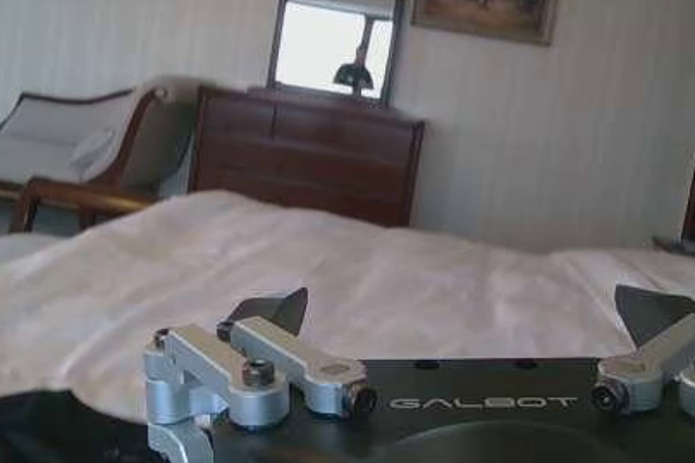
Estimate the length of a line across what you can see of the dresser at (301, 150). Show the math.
Real span ≈ 109.8 cm
Endpoints: (196, 131), (416, 172)
Span in pixels = √((416 - 196)² + (172 - 131)²) = 224 px
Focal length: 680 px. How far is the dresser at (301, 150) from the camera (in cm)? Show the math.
Distance = focal length · real span / span in pixels = 680 · 109.8 / 224 = 333.3 cm
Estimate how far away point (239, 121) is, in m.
3.319
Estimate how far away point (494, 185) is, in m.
3.757
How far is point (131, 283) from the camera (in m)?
1.109
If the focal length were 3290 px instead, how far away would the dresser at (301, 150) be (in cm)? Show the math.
Distance = focal length · real span / span in pixels = 3290 · 109.8 / 224 = 1612.7 cm
